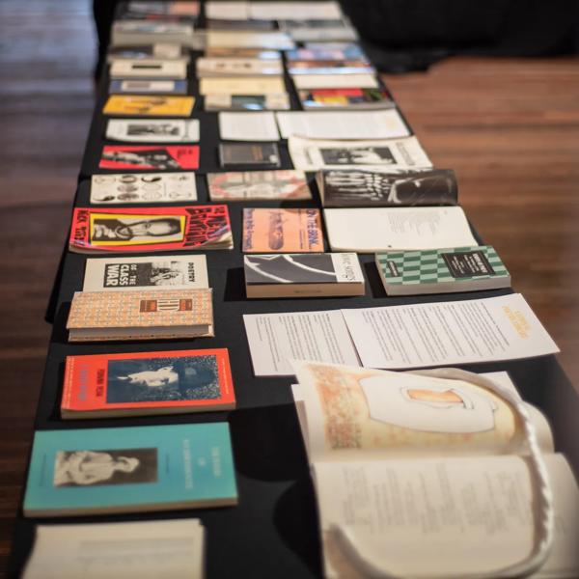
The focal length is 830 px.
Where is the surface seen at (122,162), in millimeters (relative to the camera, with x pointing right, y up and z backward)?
(-424, 321, -2088)

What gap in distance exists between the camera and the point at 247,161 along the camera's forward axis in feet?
6.89

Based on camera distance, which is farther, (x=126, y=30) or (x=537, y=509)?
(x=126, y=30)

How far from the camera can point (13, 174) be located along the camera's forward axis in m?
3.61

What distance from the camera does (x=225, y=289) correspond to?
1606 millimetres

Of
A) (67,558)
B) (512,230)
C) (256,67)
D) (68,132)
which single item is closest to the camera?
(67,558)

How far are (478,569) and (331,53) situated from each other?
215cm

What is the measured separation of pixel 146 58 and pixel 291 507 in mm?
1984

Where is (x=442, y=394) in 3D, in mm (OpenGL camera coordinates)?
(233, -159, -1256)

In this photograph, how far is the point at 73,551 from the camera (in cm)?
104

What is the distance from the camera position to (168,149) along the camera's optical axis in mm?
2168

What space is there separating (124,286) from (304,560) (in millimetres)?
723

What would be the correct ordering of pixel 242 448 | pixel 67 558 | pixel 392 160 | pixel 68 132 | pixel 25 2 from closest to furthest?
pixel 67 558, pixel 242 448, pixel 392 160, pixel 68 132, pixel 25 2

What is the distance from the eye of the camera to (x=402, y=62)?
472cm

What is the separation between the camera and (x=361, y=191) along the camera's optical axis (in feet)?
6.21

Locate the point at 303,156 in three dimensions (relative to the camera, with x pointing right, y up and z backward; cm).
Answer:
(4, 34, -212)

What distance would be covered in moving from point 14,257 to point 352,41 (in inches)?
57.6

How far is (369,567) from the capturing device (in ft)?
3.32

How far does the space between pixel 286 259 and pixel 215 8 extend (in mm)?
1936

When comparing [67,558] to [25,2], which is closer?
[67,558]

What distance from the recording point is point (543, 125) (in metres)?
4.15

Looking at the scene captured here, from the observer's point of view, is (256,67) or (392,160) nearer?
(392,160)

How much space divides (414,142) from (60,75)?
3.08 metres
